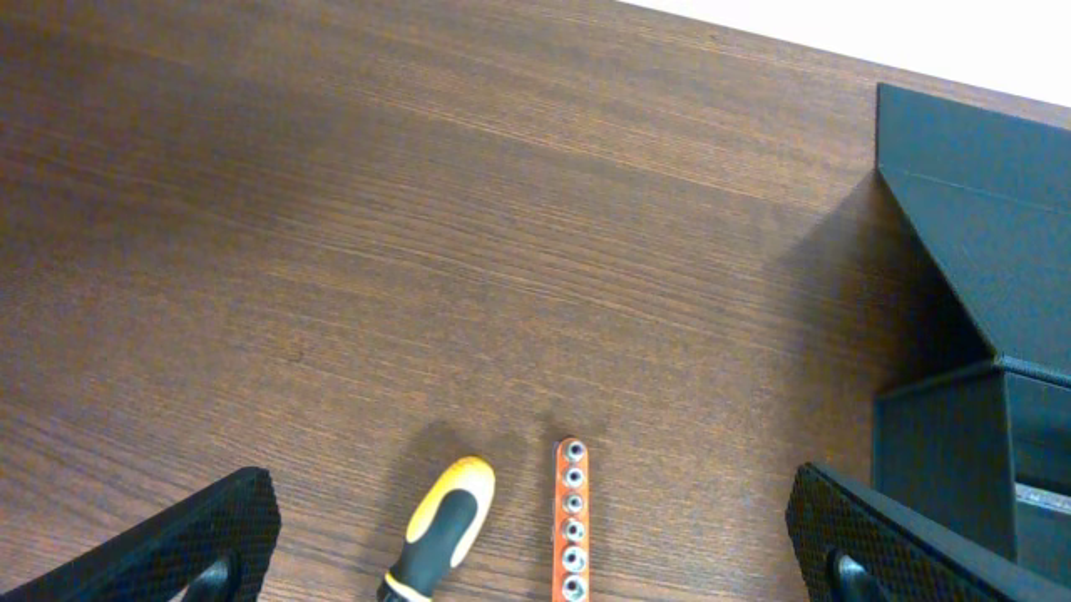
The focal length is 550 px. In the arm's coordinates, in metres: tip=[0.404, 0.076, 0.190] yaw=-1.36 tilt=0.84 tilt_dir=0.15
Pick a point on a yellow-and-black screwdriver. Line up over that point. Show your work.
Yellow-and-black screwdriver: at (452, 510)
Going straight down, the gripper lands at: (506, 509)
Gap right in the picture ≈ -0.026 m
Gap up in the picture ≈ -0.001 m
Picture right, in the arm's axes = (cos(yaw), sin(yaw)) = (cos(-1.36), sin(-1.36)) = (0.209, -0.978)
Picture up, in the arm's axes = (-sin(yaw), cos(yaw)) = (0.978, 0.209)
Move = gap right * picture right + gap up * picture up = -0.026 * (0.209, -0.978) + (-0.001) * (0.978, 0.209) = (-0.006, 0.025) m
Goal = tip + move = (0.404, 0.076) + (-0.006, 0.025) = (0.398, 0.101) m
Length of the move = sqrt((-0.006)^2 + 0.025^2) = 0.026 m
Lined up before the move (within 0.02 m)? 0.026 >= 0.02, so no
